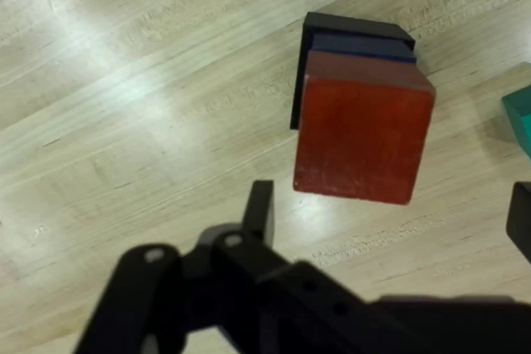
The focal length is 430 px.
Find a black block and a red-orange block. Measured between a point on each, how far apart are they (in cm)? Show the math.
Black block: pixel (322, 23), depth ~ 26.2 cm
Red-orange block: pixel (367, 107), depth ~ 16.0 cm
Offset across the image ~ 6.2 cm
Depth offset = 26.2 - 16.0 = 10.2 cm
Distance = sqrt(offset across the image**2 + depth offset**2) = sqrt(6.2**2 + 10.2**2) = 11.9 cm
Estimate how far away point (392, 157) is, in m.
0.17
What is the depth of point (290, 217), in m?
0.38
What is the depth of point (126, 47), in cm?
32.9
